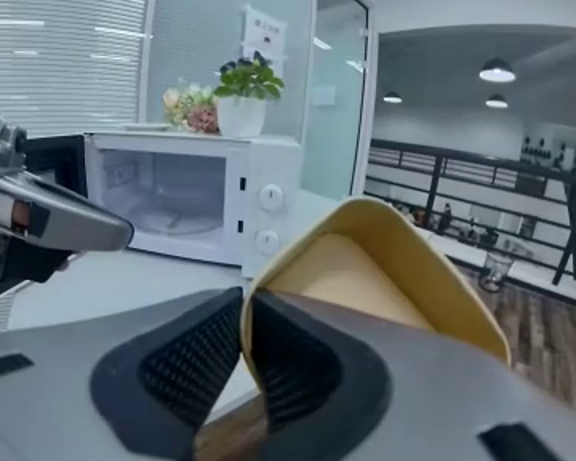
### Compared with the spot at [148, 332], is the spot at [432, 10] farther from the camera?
yes

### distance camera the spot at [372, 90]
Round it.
about 2.1 metres

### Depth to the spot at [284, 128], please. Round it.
about 1.5 metres

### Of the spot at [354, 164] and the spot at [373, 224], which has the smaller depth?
the spot at [373, 224]

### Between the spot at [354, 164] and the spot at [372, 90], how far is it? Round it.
about 0.8 metres

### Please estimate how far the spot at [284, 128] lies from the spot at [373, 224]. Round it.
about 1.5 metres

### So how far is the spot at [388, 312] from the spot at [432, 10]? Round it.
about 2.7 metres

